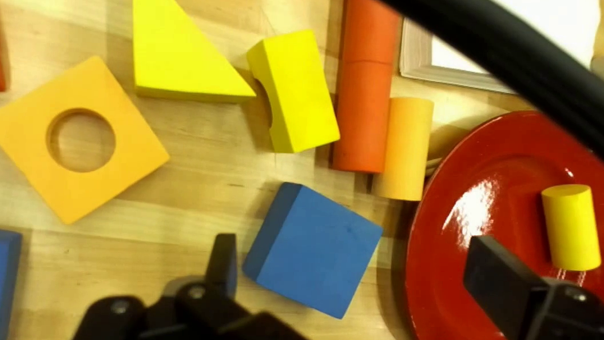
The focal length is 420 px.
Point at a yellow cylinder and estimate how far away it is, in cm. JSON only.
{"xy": [572, 229], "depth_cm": 40.2}
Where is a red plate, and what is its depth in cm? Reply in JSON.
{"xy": [440, 272], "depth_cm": 38.6}
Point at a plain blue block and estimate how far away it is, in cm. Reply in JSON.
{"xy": [317, 252], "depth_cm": 29.8}
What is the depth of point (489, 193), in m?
0.398
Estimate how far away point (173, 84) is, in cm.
25.4
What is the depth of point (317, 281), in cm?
30.1
